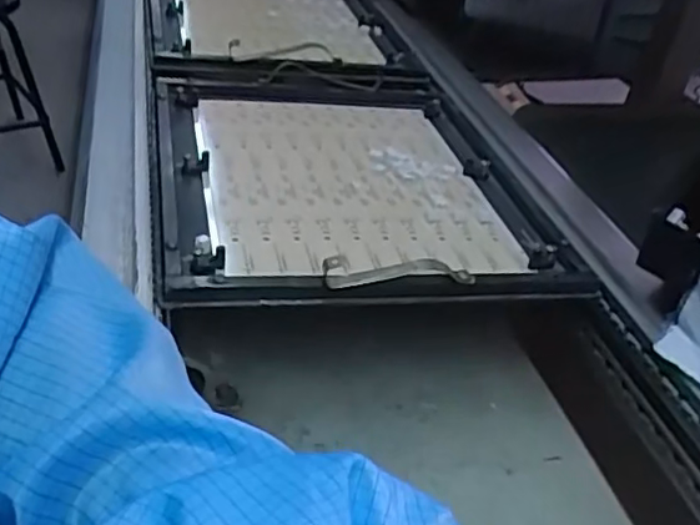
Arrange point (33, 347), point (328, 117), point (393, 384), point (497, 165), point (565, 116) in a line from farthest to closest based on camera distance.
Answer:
point (565, 116) > point (328, 117) > point (497, 165) > point (393, 384) > point (33, 347)

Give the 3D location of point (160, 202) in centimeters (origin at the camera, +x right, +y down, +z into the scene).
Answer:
(-12.7, -4.0, 49.2)

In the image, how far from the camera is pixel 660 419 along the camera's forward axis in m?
0.42

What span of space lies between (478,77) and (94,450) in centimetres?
71.8

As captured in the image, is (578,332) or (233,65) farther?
(233,65)

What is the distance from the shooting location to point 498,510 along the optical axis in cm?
45.4

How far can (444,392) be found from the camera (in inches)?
20.80

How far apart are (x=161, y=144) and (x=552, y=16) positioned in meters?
0.47

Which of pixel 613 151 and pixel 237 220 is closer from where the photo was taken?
pixel 237 220

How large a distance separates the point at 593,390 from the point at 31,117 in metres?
1.94

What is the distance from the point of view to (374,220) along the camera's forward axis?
518 mm

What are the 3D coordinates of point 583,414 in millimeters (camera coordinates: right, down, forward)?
(179, 117, 568)

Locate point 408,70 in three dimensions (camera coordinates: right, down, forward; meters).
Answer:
(0.060, -0.197, 0.767)

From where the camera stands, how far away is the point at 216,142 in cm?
57.2

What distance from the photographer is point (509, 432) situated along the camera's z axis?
1.660 feet

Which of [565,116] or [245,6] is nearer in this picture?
[565,116]

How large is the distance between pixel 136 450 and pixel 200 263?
0.717 ft

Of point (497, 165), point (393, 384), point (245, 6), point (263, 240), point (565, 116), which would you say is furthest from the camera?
point (245, 6)

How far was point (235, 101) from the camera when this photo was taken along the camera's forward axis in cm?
65.4

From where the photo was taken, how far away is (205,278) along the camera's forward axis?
16.39 inches

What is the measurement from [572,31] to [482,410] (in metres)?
0.47

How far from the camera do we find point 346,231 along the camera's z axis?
501 mm

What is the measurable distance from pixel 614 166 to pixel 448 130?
0.18m
